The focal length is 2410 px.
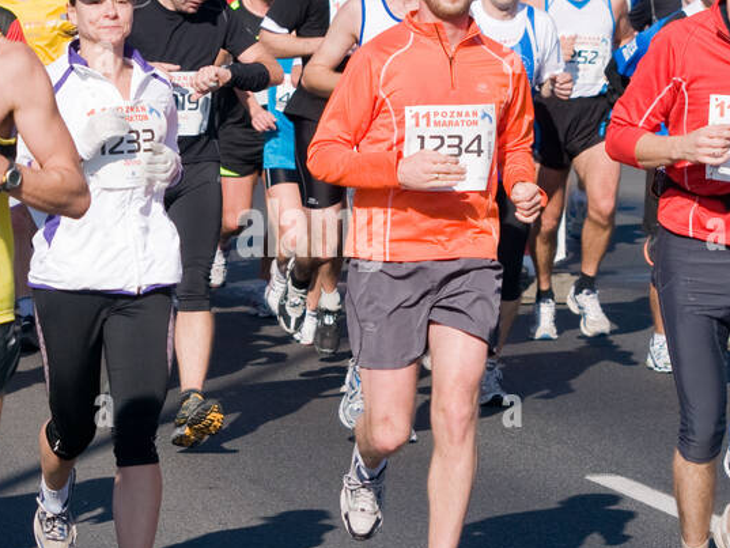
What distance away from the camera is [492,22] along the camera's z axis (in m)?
10.3

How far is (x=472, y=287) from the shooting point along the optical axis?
299 inches

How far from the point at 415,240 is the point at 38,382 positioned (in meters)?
4.92

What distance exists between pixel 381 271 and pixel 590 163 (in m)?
5.55

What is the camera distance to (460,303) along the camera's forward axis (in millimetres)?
7571

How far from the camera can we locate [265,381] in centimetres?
1219

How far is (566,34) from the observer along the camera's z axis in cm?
1269

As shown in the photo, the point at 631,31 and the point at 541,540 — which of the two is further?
the point at 631,31

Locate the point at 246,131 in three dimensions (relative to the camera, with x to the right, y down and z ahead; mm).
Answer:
(-650, -784, 13240)

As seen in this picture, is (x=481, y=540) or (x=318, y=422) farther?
(x=318, y=422)

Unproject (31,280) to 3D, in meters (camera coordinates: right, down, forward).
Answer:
(-1.04, 0.02, 7.49)

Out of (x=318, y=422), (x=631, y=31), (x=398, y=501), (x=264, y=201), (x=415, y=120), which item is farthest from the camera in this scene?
(x=264, y=201)

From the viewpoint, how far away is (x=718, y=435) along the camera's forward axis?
739 cm

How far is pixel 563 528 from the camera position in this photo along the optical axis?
885 centimetres

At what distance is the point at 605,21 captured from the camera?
42.1 feet

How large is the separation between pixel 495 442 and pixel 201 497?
5.44 ft

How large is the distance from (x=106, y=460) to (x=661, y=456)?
235cm

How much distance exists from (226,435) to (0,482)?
1.33m

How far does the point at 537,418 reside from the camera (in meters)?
11.1

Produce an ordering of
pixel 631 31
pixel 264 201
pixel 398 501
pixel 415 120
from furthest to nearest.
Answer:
1. pixel 264 201
2. pixel 631 31
3. pixel 398 501
4. pixel 415 120

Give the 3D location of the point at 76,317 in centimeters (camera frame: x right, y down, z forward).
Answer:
(-89, 13, 744)

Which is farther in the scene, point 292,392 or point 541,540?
point 292,392

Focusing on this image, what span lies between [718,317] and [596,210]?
5.73 m
